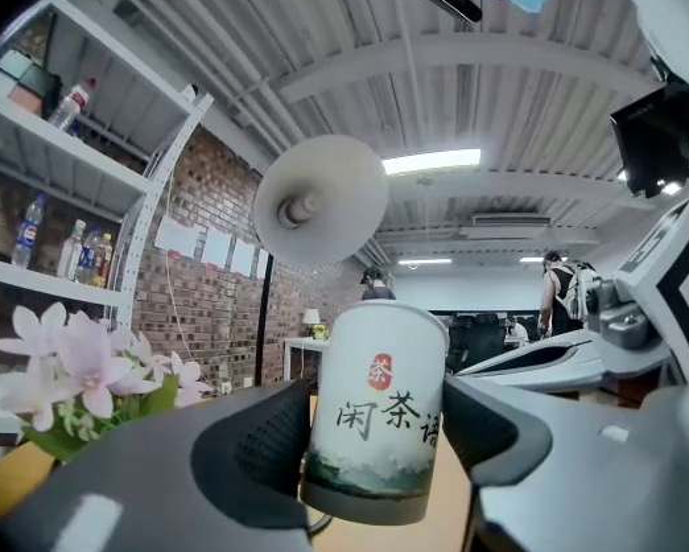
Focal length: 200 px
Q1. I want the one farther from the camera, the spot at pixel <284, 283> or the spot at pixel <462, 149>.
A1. the spot at pixel <284, 283>

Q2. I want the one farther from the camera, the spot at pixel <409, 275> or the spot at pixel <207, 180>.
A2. the spot at pixel <409, 275>

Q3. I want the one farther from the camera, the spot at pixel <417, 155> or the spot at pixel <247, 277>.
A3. the spot at pixel <247, 277>

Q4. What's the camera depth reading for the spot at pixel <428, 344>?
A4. approx. 0.10m

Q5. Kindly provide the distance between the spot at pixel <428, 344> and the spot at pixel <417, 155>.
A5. approx. 1.75m

